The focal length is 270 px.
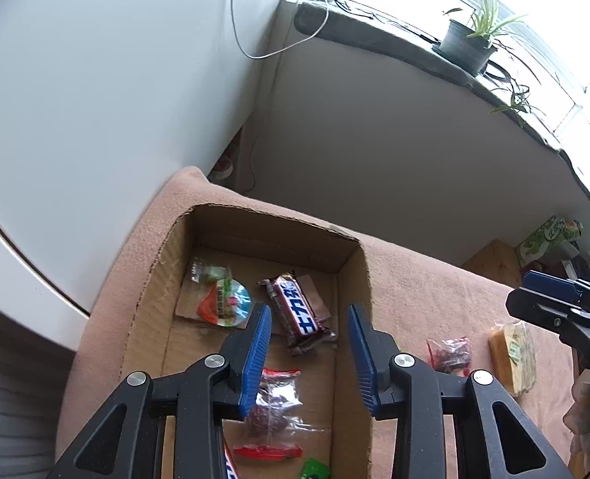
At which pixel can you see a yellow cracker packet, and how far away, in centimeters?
(512, 357), 24.0 centimeters

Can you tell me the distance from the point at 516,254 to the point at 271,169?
102.5 centimetres

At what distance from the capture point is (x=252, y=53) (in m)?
0.435

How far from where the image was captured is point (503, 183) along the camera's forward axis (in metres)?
0.632

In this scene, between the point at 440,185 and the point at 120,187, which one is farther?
the point at 440,185

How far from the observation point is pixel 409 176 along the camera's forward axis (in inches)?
28.33

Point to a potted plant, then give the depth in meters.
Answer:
(466, 41), 0.410 meters

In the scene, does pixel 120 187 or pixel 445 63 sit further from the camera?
pixel 445 63

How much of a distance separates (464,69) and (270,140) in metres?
0.571

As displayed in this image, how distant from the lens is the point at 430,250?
96.2 cm

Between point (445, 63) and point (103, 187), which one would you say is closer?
point (103, 187)

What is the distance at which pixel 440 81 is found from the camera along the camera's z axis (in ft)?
1.546

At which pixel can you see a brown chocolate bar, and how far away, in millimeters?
[299,316], 222 millimeters

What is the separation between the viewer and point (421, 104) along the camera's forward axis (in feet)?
1.752

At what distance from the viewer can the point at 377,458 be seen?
0.180 m

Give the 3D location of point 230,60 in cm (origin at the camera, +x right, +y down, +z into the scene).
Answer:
(-11.0, -29.5, 35.9)

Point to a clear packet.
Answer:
[271,409]

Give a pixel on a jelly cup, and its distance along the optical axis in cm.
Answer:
(223,305), 21.4 cm

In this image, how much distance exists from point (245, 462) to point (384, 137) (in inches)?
28.04

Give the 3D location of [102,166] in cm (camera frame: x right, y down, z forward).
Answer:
(-16.8, -6.3, 18.1)

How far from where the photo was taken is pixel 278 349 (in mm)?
223

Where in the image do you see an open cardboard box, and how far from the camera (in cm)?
[271,231], 24.5 cm

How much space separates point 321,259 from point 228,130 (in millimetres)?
398
